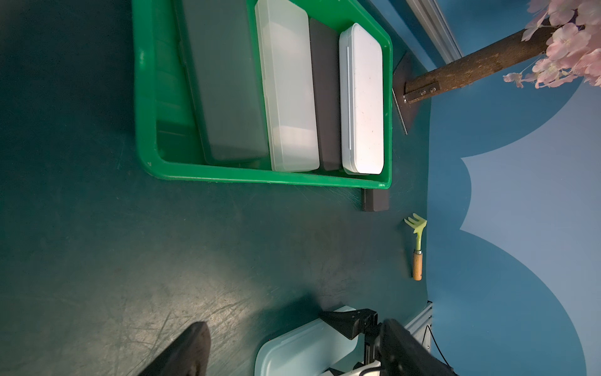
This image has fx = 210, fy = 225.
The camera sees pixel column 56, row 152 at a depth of 15 cm.
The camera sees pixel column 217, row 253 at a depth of 23 cm.
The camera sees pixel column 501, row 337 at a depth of 61 cm.
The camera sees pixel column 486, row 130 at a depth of 62 cm.
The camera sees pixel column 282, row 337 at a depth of 29 cm.
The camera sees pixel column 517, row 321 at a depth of 59 cm.
